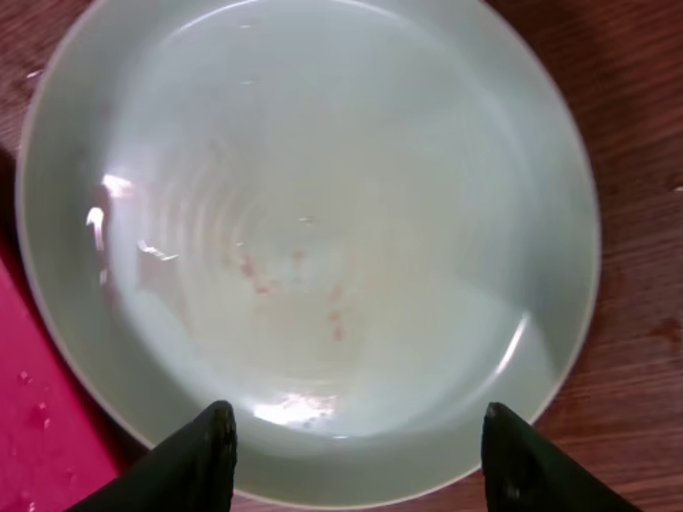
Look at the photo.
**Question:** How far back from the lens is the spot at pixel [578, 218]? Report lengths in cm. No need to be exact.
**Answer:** 13 cm, roughly.

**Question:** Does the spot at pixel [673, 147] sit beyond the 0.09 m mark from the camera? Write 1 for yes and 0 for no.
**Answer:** 1

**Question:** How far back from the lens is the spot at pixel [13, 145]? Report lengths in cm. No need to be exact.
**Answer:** It's roughly 19 cm from the lens.

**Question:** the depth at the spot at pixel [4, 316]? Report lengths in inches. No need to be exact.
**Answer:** The camera is 8 in from the spot at pixel [4, 316].

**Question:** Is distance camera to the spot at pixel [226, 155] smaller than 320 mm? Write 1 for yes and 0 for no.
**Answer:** 1

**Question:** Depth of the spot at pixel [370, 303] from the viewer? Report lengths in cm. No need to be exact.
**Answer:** It's about 17 cm away.

